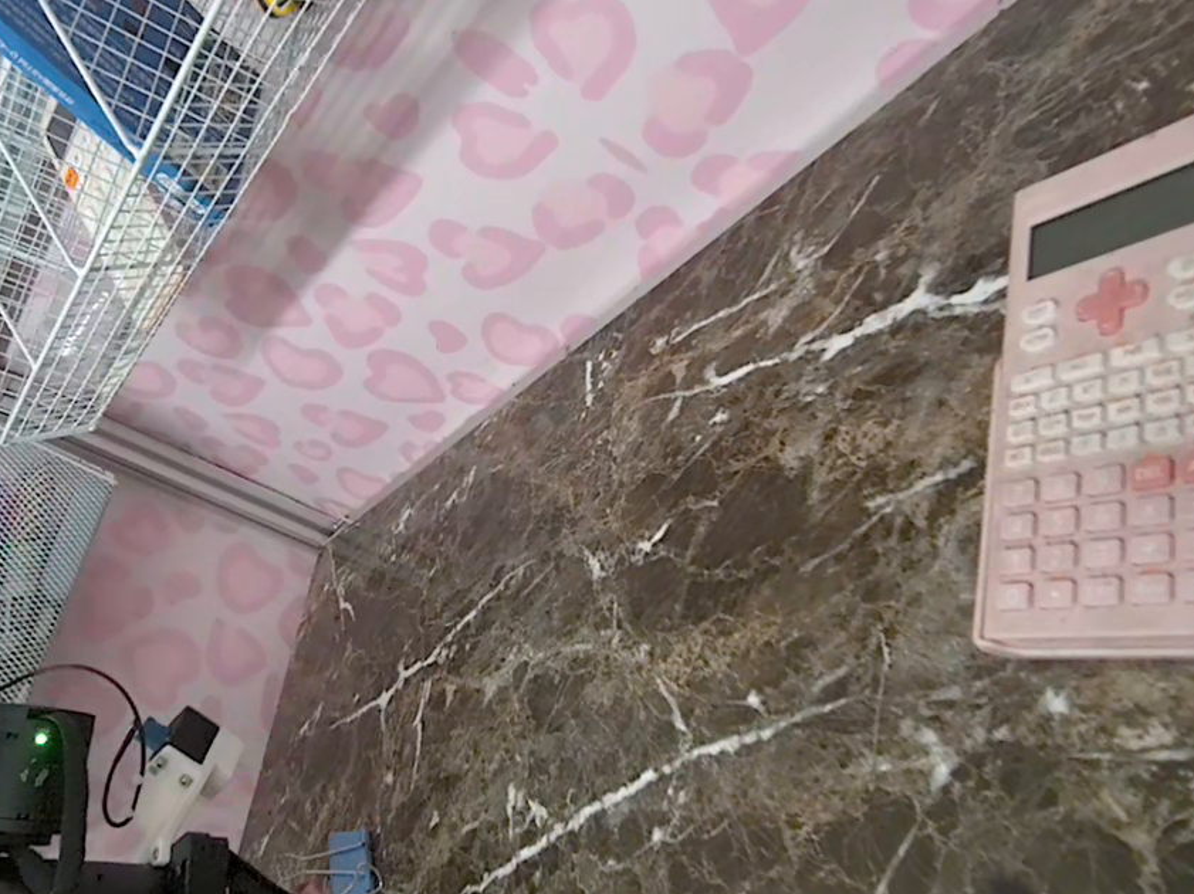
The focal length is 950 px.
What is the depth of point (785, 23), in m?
0.49
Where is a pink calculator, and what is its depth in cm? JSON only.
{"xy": [1136, 530], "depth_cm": 26.9}
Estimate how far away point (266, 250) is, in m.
0.72
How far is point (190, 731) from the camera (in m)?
0.60
